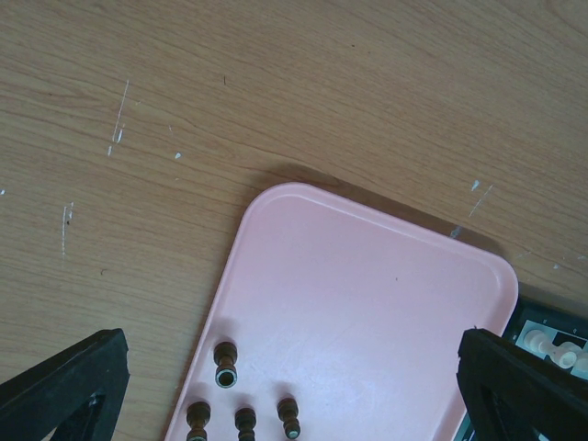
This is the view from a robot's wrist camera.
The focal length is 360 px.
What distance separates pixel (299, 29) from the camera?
around 0.224 m
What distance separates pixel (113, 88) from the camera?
around 0.211 m
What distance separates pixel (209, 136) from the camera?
around 0.226 m
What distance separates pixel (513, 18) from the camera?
around 0.246 m
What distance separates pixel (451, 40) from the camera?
around 0.242 m
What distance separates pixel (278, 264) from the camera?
around 0.247 m
